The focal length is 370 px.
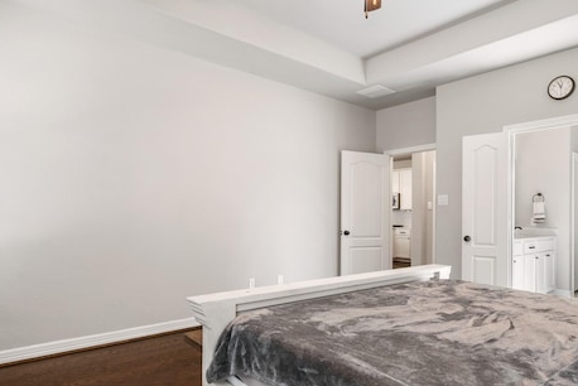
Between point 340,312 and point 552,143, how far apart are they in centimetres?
497

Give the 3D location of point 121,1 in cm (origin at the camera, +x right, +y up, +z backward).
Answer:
(-124, 142, -296)

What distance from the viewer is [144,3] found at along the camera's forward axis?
2967 mm

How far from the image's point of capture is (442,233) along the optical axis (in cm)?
430

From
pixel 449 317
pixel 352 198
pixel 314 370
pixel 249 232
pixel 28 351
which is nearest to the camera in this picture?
pixel 314 370

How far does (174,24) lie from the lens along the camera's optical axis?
3234mm

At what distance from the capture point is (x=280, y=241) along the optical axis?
14.7 ft

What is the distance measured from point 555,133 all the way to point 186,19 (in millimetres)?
4825

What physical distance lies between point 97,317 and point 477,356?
10.2 feet

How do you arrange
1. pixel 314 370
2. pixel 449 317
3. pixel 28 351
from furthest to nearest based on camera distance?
pixel 28 351, pixel 449 317, pixel 314 370

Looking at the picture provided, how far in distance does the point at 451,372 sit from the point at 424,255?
19.4ft

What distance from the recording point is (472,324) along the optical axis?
1.43 m

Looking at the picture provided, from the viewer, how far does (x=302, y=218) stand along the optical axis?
4.69m

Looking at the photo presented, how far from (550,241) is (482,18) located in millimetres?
3214

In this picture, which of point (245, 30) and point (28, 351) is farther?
point (245, 30)

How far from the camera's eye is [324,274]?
4.89 metres

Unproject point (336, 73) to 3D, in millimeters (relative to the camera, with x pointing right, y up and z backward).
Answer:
(528, 1292, -4151)

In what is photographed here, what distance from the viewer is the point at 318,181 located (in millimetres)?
4898

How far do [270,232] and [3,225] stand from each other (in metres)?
2.45

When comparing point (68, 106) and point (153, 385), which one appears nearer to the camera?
point (153, 385)

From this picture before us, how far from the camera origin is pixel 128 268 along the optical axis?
338 centimetres

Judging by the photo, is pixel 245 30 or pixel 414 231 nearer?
pixel 245 30

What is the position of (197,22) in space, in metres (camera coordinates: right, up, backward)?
(-0.74, 1.40, -3.21)
